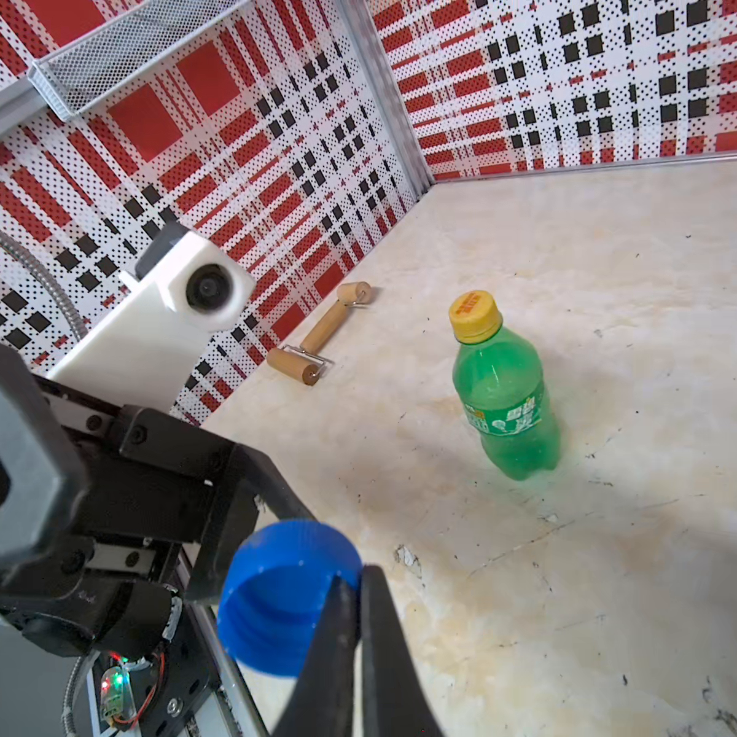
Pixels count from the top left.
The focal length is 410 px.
distance from camera to the yellow cap @ [476, 318] in cm? 26.1
the green bottle @ [497, 364] how wide
Measure in cm. 5.7
Check whether the width of the yellow cap @ [476, 318] is under 1 cm. No
i need the depth for the green bottle @ [497, 364]
Measure in cm. 27.7
